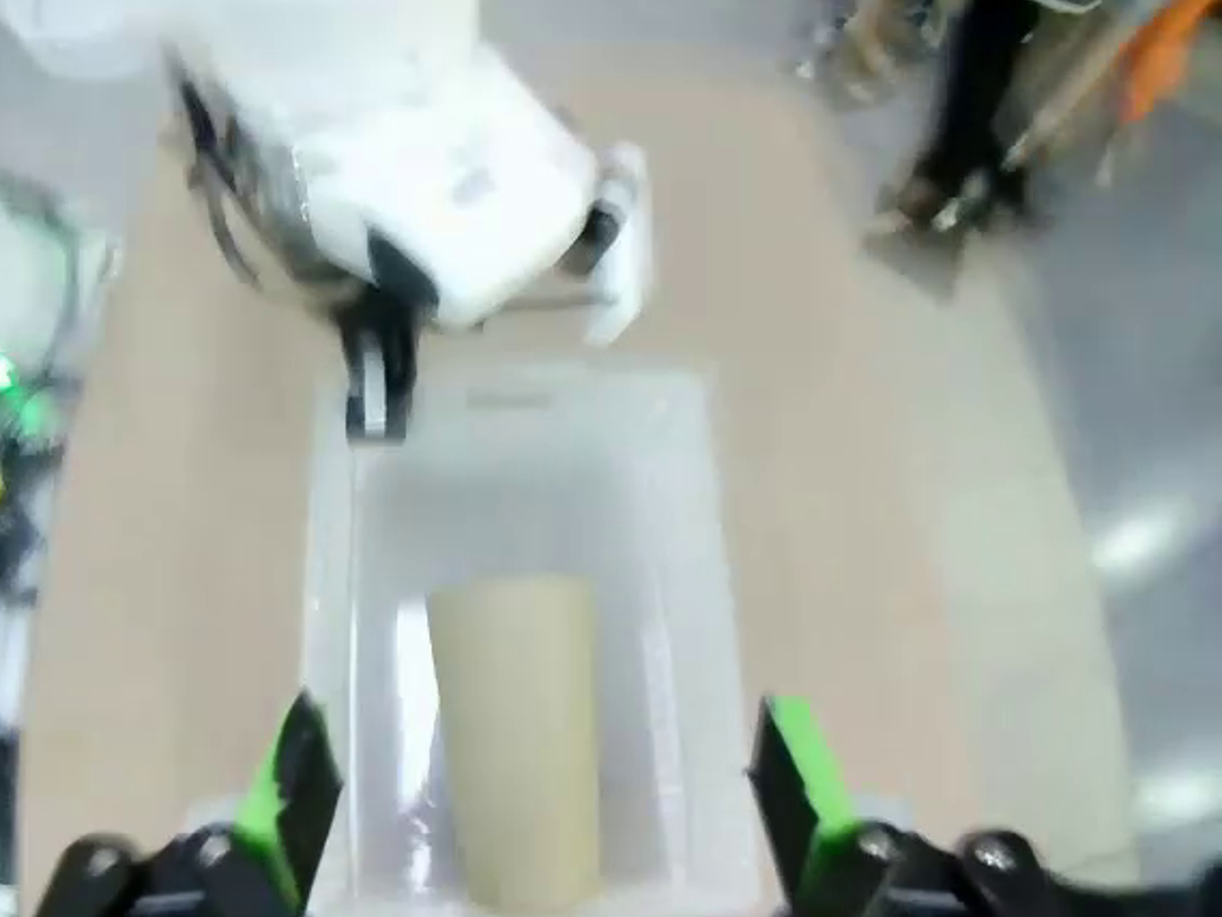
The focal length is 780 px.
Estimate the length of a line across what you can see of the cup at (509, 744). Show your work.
Physical size: about 6.6 cm
Opposite edges: (446, 746), (596, 742)
Size in the image = sqrt((596 - 446)^2 + (746 - 742)^2) = 150 px
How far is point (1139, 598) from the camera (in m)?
1.370
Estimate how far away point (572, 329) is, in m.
0.520
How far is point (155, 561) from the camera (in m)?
0.441
